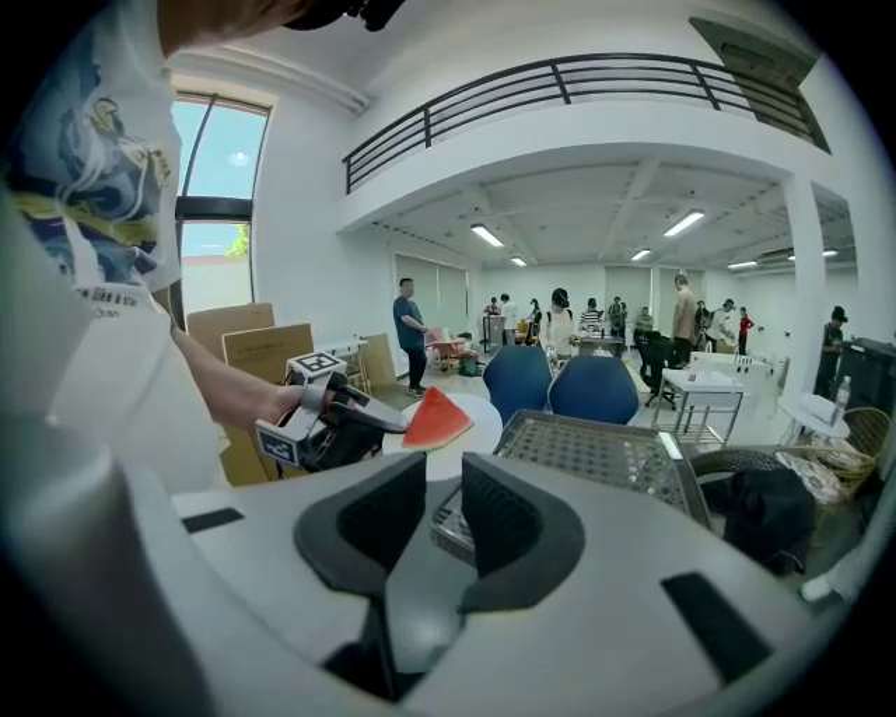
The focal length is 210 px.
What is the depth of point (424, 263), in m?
4.480
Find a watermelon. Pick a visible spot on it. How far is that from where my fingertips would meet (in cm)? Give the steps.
Where the fingertips would meet: pixel (434, 453), depth ≈ 10.7 cm
Watermelon: pixel (436, 420), depth ≈ 23.9 cm
Forward = object depth - fingertip depth = 23.9 - 10.7 = 13.2 cm
Right of the fingertips ≈ -0.6 cm
Down from the fingertips ≈ 2.5 cm
Total distance = sqrt(forward^2 + right^2 + down^2) = sqrt(13.2^2 + (-0.6)^2 + 2.5^2) = 13.4 cm
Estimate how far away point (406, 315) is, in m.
2.679
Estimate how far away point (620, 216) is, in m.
2.342
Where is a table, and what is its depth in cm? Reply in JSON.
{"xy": [602, 450], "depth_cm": 53.0}
